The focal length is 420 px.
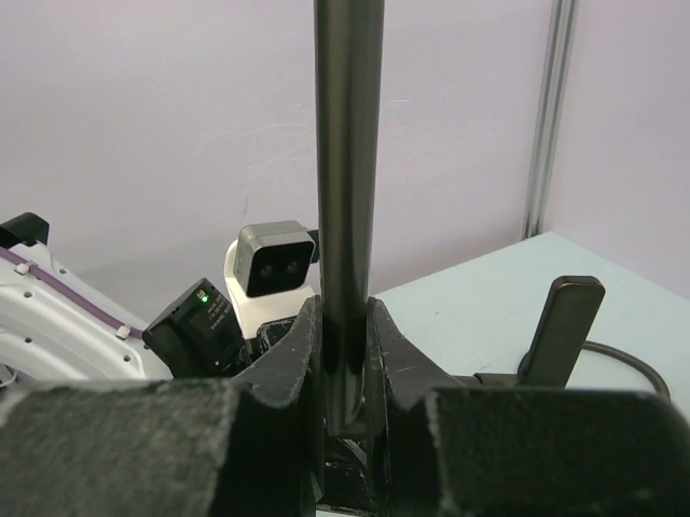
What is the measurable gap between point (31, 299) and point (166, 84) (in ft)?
1.167

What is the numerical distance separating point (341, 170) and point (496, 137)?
2.654 ft

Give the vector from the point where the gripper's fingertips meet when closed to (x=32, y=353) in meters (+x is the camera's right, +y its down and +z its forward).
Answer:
(-0.255, 0.058, 0.187)

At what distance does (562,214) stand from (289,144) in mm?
597

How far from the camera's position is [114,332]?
0.336 meters

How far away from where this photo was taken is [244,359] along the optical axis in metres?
0.298

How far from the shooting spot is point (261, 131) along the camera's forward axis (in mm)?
637

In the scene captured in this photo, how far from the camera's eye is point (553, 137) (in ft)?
2.763

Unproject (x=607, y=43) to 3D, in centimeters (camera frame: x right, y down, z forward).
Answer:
(43.0, -36.4, 69.5)

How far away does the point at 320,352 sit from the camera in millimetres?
113

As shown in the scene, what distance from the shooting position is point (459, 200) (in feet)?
2.814

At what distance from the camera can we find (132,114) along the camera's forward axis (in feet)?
1.829

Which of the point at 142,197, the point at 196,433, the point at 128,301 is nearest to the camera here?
the point at 196,433

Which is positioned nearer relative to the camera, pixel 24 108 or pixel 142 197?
pixel 24 108

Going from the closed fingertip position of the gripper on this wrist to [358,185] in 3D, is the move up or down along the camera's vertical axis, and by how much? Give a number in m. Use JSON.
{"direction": "up", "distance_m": 0.035}

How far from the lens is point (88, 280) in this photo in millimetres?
629

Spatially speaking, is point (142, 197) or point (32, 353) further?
point (142, 197)

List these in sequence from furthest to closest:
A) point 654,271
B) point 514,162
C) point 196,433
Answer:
point 514,162 → point 654,271 → point 196,433

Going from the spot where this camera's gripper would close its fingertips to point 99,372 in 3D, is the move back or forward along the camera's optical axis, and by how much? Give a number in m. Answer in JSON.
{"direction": "forward", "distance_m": 0.184}

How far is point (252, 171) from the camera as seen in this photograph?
65.8cm

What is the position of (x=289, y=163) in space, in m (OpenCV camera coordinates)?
(-0.097, -0.158, 0.677)

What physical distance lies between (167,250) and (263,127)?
24.2cm

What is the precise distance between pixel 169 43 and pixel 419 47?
1.240ft

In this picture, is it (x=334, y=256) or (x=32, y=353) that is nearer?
(x=334, y=256)

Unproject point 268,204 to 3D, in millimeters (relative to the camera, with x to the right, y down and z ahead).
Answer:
(-133, -94, 693)

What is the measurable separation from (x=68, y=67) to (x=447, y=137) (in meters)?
0.589

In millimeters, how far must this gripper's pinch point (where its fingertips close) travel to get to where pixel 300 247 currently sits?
109
